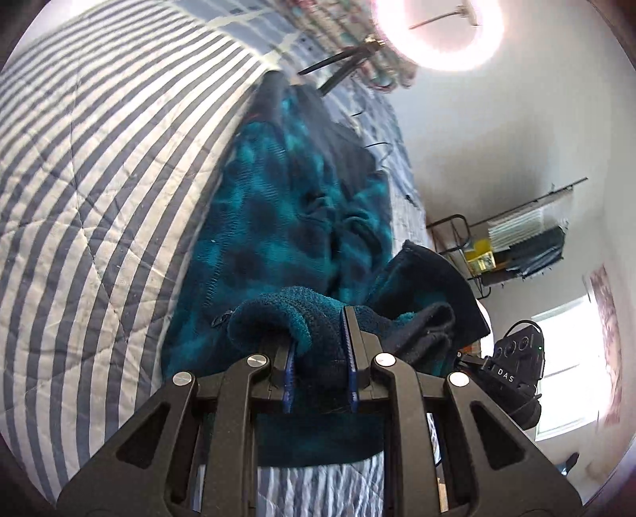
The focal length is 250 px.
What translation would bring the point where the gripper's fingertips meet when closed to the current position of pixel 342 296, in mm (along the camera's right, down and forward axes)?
(23, 8, 107)

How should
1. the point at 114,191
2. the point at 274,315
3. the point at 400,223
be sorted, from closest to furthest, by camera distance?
the point at 274,315 < the point at 114,191 < the point at 400,223

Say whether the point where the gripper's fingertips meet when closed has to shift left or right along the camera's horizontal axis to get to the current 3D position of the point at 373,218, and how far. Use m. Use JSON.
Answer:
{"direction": "right", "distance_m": 0.076}

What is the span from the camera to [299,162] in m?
0.248

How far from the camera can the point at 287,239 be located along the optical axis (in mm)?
216

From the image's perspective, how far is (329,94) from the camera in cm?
51.8

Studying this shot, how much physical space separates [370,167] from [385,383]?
411mm

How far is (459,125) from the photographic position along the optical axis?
4.518 ft

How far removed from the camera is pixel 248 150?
202mm

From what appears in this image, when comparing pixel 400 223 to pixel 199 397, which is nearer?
pixel 199 397

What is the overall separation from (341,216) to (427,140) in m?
1.696

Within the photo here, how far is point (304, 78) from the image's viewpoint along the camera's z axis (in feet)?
1.479

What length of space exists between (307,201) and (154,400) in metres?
0.231

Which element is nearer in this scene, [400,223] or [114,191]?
[114,191]

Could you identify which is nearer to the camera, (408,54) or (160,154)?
(160,154)

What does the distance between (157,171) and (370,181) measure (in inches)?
12.77

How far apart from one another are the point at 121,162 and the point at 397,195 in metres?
0.589

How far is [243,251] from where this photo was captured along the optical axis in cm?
17.6

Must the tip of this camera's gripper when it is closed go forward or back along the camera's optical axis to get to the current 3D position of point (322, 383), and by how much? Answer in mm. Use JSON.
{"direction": "back", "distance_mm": 36}

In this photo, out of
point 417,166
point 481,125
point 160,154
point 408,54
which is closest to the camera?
point 160,154

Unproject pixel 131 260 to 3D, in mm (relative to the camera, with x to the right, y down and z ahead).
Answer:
(-128, 5, 130)

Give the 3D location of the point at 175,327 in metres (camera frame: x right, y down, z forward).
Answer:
(-0.092, 0.048, 0.131)

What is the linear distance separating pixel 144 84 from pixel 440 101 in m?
1.714

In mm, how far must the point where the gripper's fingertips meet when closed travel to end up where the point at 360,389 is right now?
65

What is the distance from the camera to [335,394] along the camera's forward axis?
9.4 cm

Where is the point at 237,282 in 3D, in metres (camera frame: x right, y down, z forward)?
(-0.058, 0.021, 0.165)

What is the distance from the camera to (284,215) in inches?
8.71
